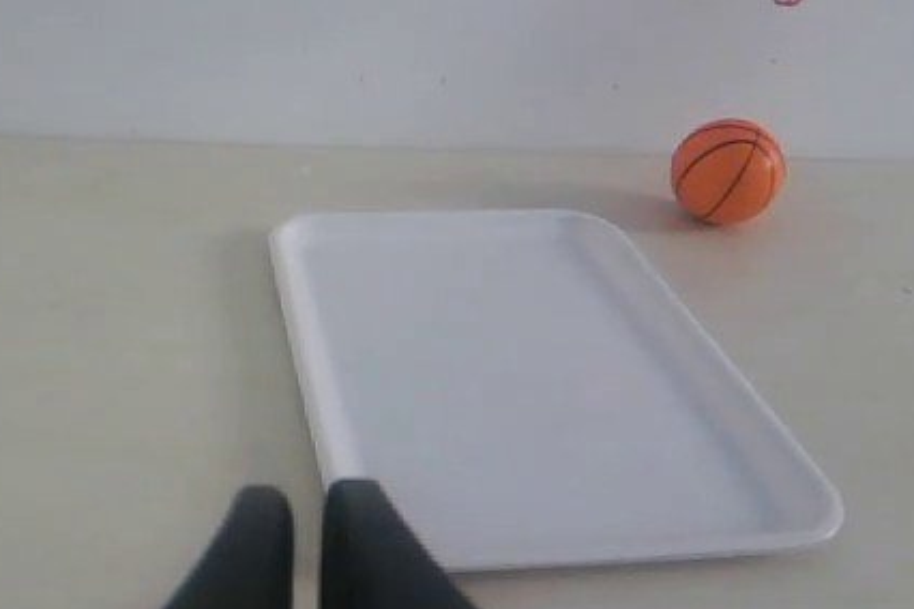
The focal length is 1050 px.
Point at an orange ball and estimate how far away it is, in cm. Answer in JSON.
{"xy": [728, 164], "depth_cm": 59.2}
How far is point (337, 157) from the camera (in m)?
0.676
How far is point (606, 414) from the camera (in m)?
0.455
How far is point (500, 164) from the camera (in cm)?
67.8
